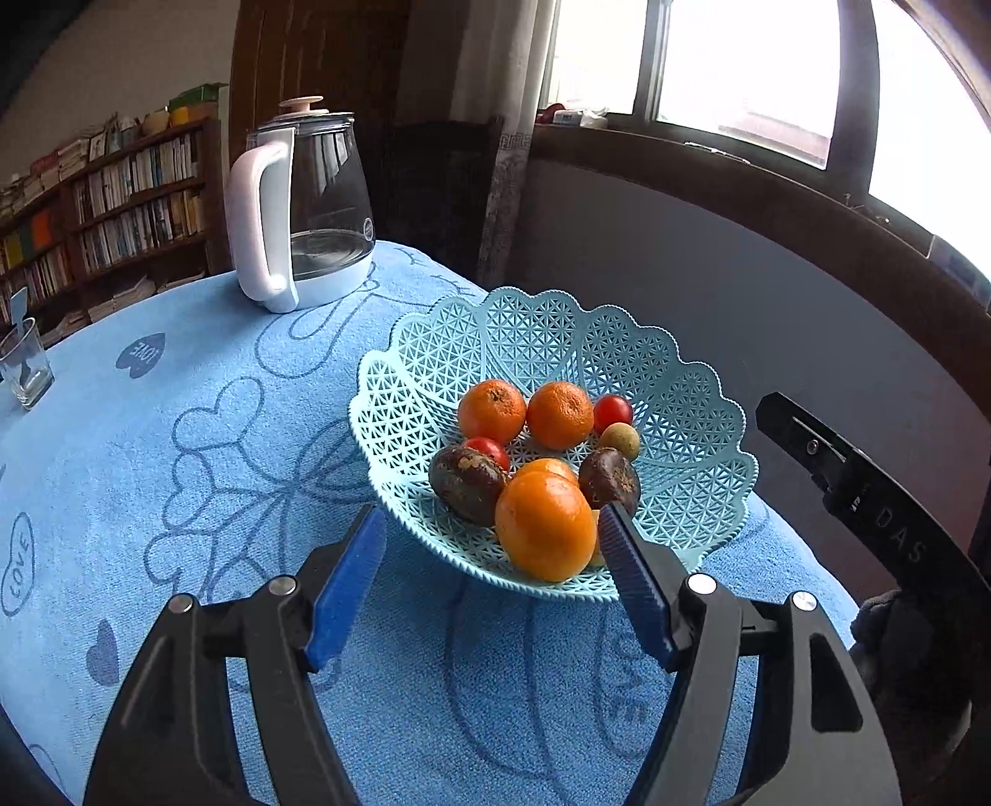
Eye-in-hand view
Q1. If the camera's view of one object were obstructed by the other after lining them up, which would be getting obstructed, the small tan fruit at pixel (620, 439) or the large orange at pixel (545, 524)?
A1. the small tan fruit

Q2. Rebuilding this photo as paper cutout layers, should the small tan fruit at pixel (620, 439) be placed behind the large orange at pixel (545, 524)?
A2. yes

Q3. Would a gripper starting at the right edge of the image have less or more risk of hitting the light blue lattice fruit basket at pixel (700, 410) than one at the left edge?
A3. more

